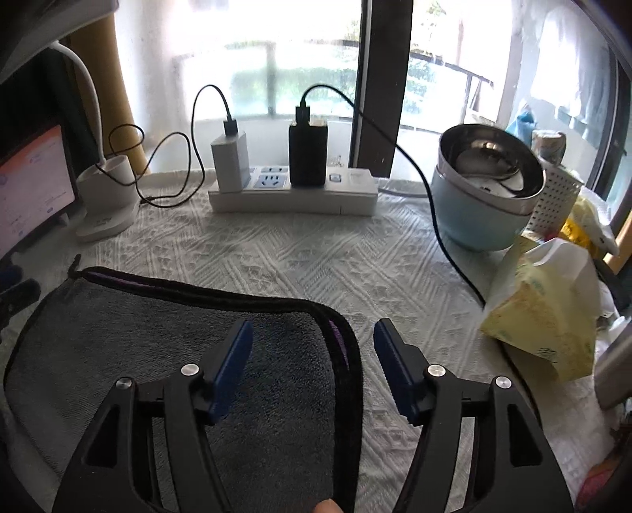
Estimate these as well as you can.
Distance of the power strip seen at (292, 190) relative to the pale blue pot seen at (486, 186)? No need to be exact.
8 in.

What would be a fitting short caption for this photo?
Gripper over a cloth by a window

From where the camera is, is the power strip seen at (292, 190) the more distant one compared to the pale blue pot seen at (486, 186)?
Yes.

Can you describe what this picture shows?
Black gripper jaws with blue pads reach over a table by a window, where a dark grey cloth lies near a white power strip, stacked bowls and a crumpled yellowish packet.

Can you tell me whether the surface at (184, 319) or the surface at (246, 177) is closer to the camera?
The surface at (184, 319).

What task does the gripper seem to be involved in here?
It seems to be handling or folding a dark grey cloth on a table.

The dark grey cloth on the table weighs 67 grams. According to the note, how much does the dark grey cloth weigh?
67 grams

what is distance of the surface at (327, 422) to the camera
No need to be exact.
4 in.

